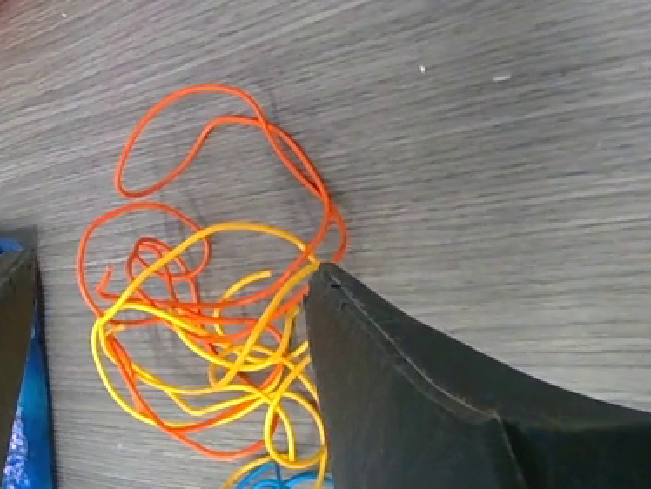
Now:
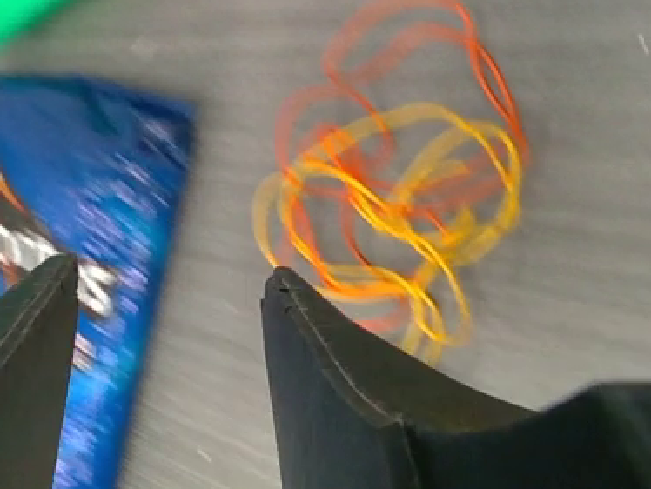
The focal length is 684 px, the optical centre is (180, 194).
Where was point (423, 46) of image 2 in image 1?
[219, 122]
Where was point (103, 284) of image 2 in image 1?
out of view
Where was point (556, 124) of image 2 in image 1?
[368, 176]
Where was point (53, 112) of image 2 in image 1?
out of view
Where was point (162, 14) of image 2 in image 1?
out of view
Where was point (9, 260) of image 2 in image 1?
out of view
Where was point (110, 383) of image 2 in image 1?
out of view
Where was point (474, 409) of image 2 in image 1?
on the gripper
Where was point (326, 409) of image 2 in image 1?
on the gripper
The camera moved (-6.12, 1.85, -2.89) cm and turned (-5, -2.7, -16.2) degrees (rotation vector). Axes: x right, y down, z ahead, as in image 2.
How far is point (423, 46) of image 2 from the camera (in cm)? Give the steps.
Same point in image 1: (219, 122)
Lens distortion: small
With the camera's turn undone = (219, 122) rotated by (5, 2.7, 16.2) degrees = (279, 80)
Parallax in x = 279 - 423 = -144 px
Pixels from centre = 279 - 180 = 99 px
Depth = (focal length * move right - pixels from centre * move ahead) / parallax = (684 * (-6.12) - 99 * (-2.89)) / (-144) = (-4186.08 - (-286.11)) / (-144) = -3899.97 / (-144) = 27.1 cm
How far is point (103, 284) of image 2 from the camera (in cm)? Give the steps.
Same point in image 1: out of view, so can't triangulate
Depth: about 35.3 cm
